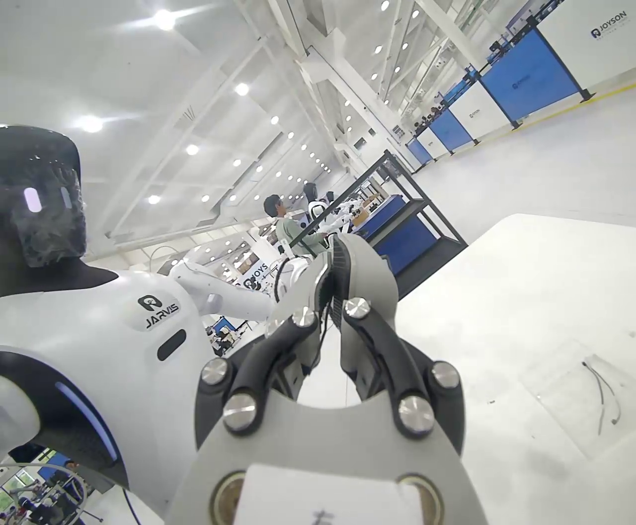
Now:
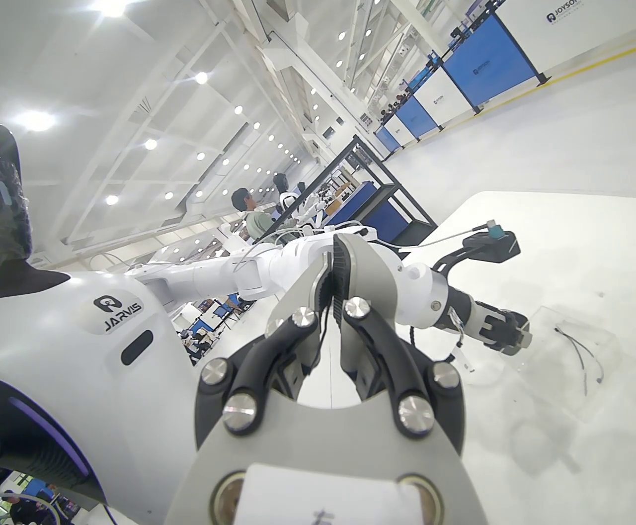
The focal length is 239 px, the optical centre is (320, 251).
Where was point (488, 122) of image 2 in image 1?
[526, 138]
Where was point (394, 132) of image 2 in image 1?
[427, 145]
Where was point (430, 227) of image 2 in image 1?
[459, 246]
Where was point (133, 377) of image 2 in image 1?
[166, 372]
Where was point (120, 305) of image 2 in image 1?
[160, 305]
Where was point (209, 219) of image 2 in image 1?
[240, 223]
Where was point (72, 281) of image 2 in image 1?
[120, 280]
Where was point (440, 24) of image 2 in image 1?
[479, 37]
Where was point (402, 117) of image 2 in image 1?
[436, 129]
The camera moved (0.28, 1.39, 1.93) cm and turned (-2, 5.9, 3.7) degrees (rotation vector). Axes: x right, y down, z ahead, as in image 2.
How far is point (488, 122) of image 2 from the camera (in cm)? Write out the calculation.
In image 1: (526, 138)
Lens distortion: too large to triangulate
Depth by eye ≈ 322.2 cm
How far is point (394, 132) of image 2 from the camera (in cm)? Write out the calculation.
In image 1: (427, 145)
Lens distortion: small
Corrected for the turn = (427, 145) rotated by (2, -5.9, -3.7) degrees = (393, 133)
Parallax in x = 393 − 394 = -1 px, too small to triangulate
Depth by eye ≈ 556.2 cm
